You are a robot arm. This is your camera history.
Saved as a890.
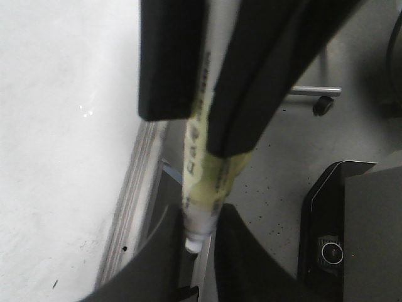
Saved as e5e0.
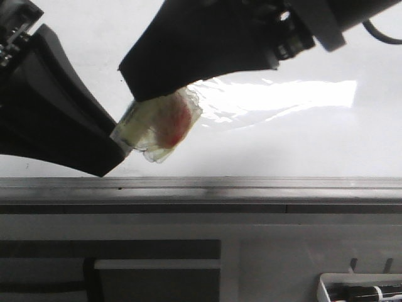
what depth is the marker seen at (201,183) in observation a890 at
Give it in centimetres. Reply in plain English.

The marker seen at (201,183) in observation a890 sits about 9 cm away.

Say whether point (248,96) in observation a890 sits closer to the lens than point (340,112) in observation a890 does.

yes

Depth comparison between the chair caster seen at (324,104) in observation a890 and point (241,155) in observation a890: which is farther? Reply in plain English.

The chair caster seen at (324,104) in observation a890, I'd say.

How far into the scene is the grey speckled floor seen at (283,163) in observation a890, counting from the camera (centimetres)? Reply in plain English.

It's 99 cm away.

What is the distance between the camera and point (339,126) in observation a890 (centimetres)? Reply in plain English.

Point (339,126) in observation a890 sits about 101 cm away.

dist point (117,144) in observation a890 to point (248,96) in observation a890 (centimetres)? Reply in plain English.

I get 14 cm.

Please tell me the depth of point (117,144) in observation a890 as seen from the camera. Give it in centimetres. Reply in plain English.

Somewhere near 20 cm.

